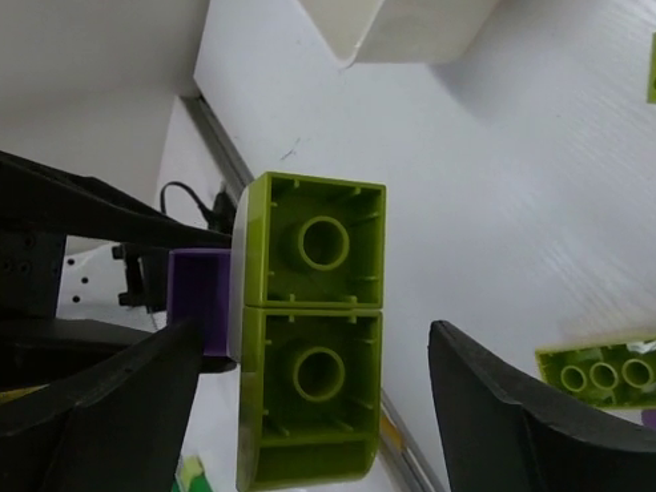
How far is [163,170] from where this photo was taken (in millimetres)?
830

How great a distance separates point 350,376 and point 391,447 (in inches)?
13.51

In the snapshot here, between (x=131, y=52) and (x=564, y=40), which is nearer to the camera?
(x=564, y=40)

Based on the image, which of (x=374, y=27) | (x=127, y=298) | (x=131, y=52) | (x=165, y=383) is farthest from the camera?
(x=131, y=52)

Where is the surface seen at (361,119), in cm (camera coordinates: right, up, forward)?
(2.8, 10.6, 44.1)

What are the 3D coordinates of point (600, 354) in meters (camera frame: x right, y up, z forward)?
(0.133, -0.053, 0.250)

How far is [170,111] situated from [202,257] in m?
0.663

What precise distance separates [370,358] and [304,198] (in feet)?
0.143

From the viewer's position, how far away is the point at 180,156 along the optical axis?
2.506 ft

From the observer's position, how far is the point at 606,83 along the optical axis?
0.902ft

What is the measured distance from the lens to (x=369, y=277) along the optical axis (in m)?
0.132

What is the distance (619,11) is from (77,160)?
71.1 centimetres

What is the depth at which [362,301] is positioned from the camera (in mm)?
133

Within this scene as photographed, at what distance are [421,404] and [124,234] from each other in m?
0.310

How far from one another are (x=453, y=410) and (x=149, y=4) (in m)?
0.680

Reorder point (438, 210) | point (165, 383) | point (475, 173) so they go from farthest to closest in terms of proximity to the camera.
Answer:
point (438, 210) > point (475, 173) > point (165, 383)

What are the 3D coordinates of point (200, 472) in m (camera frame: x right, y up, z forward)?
(-0.204, -0.362, 0.820)

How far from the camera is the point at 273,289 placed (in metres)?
0.127

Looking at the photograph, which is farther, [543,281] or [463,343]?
[543,281]

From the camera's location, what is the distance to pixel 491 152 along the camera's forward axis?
0.337 meters

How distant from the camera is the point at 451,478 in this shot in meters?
0.113

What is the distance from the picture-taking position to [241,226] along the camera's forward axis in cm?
14.3

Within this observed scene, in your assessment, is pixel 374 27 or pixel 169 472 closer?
pixel 169 472
